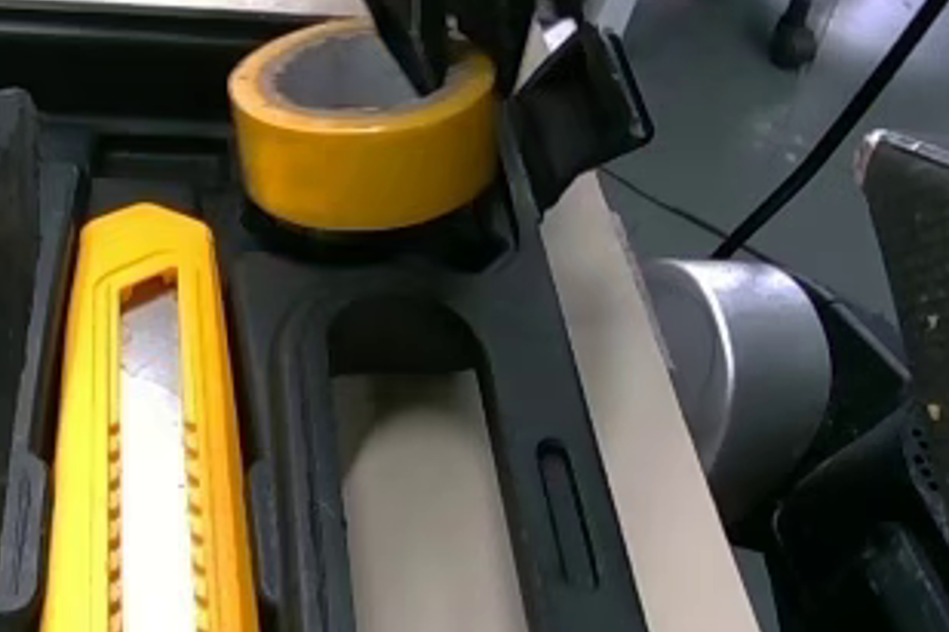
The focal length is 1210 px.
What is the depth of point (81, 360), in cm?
19.3
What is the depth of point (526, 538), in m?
0.172
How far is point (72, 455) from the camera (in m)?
0.180
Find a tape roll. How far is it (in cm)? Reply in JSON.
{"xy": [345, 151], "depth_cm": 20.2}
